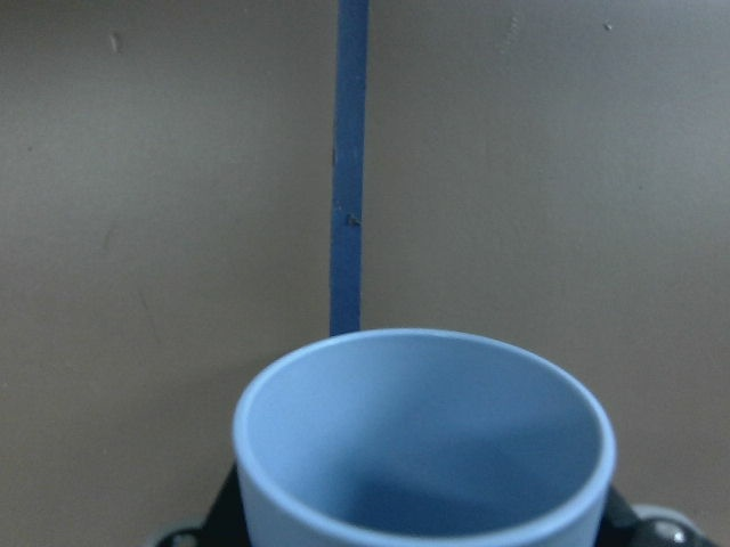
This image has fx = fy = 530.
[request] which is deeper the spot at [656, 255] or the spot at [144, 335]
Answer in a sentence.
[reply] Between the spot at [656, 255] and the spot at [144, 335], the one lying at greater depth is the spot at [656, 255].
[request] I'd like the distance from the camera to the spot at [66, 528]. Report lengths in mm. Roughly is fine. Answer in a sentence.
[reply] Along the camera's viewing axis, the spot at [66, 528] is 162 millimeters out.
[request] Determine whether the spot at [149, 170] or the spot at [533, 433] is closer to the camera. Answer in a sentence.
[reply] Looking at the spot at [149, 170] and the spot at [533, 433], the camera sits closer to the spot at [533, 433].
